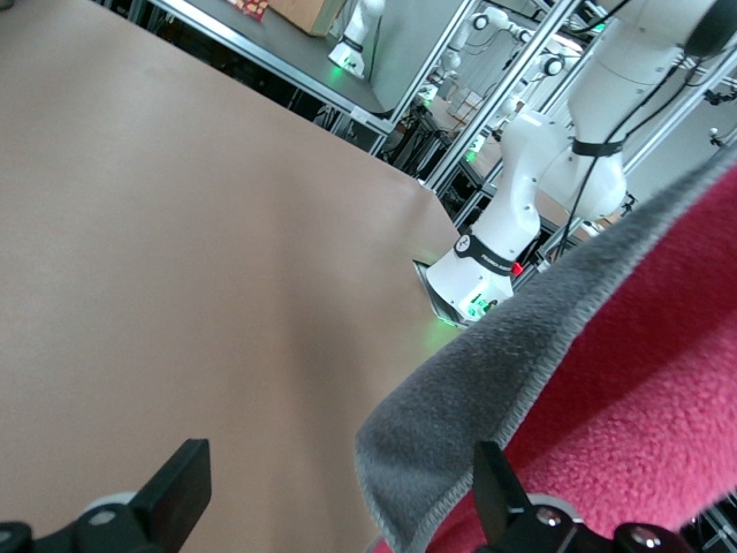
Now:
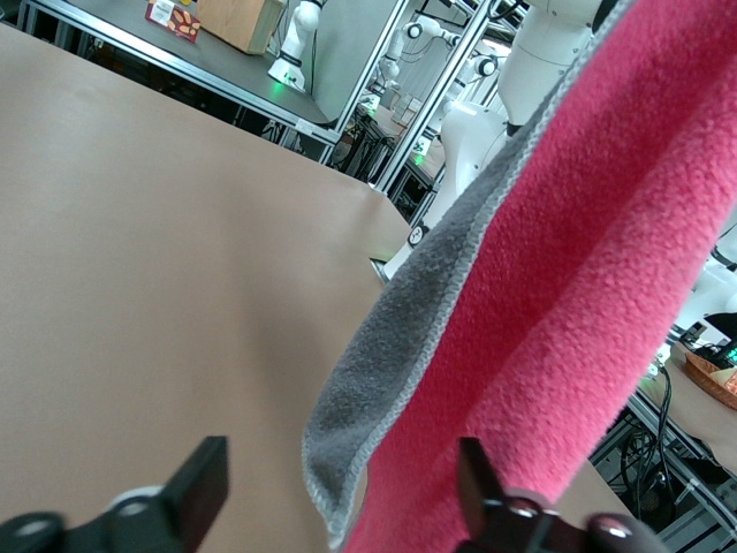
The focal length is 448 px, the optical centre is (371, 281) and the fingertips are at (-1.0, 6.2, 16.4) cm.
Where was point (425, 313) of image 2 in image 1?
[500, 391]
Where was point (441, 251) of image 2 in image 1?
[521, 340]
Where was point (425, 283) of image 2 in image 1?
[501, 362]
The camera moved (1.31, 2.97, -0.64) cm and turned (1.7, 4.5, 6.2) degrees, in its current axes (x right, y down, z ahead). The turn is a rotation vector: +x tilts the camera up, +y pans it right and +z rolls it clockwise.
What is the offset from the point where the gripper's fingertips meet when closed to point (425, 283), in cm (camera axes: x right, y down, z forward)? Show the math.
In image 1: (501, 362)
Lens distortion: small
Without the rotation = (501, 362) rotated by (-1.7, -4.5, -6.2) degrees = (473, 362)
Disparity in y = 362 - 283 = 79 px
Pixels from centre = 362 - 281 = 81 px
Depth = (focal length × move down - pixels from centre × move ahead) / disparity = (448 × 2.97 - 81 × (-0.64)) / 79 = (1330.56 - (-51.84)) / 79 = 1382.4 / 79 = 17.5 cm
Right of the camera = (x - centre x) × depth / focal length = (425 - 371) × 17.5 / 448 = 2.1 cm
Down from the camera = (y - centre y) × depth / focal length = (283 - 281) × 17.5 / 448 = 0.1 cm
From the fingertips = (right, down, depth) - fingertips = (2.1, 0.1, 17.5) - (-1.0, 6.2, 16.4) = (3.1, -6.1, 1.1) cm
Would closing now pinch that exact spot? no
